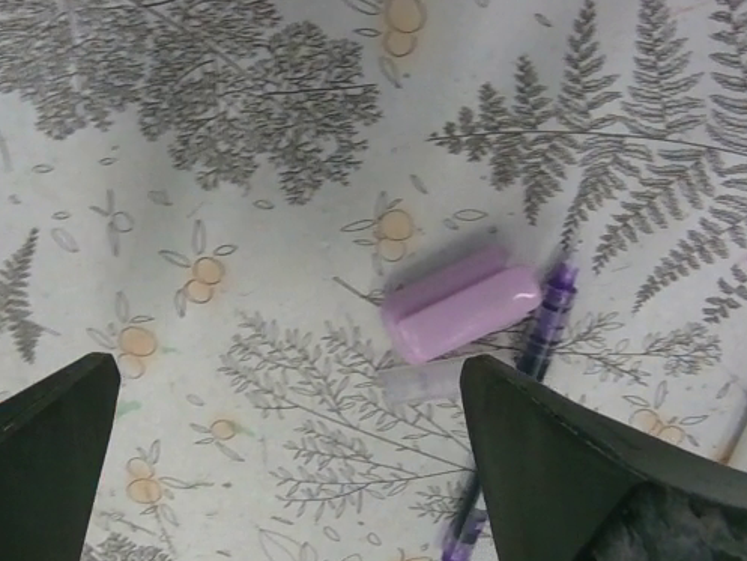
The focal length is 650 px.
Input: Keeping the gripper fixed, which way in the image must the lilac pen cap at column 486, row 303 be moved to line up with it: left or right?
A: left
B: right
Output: A: left
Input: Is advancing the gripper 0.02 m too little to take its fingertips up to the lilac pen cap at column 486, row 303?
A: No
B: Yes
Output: B: Yes
